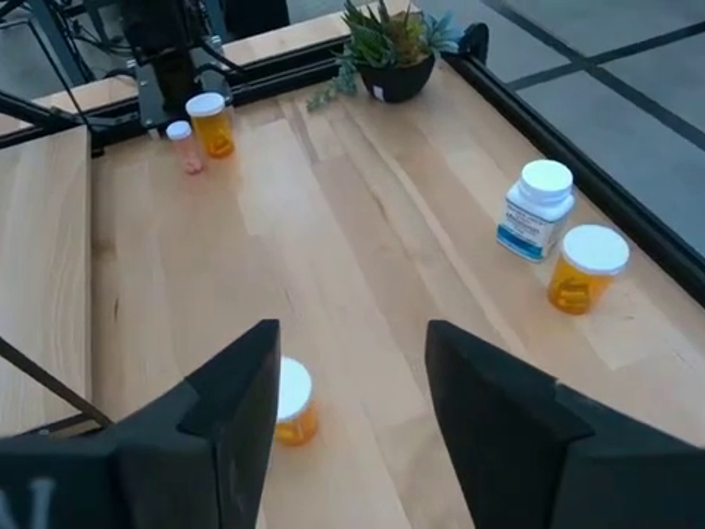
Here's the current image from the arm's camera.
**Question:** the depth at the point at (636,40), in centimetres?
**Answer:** 233.9 cm.

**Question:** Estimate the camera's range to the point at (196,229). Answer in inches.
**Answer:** 20.2 in.

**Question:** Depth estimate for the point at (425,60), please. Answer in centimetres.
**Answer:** 58.4 cm.

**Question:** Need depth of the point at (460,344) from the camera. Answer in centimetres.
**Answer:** 9.1 cm.

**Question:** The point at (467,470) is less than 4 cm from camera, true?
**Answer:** No.

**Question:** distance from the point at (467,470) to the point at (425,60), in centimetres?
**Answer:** 57.6 cm.

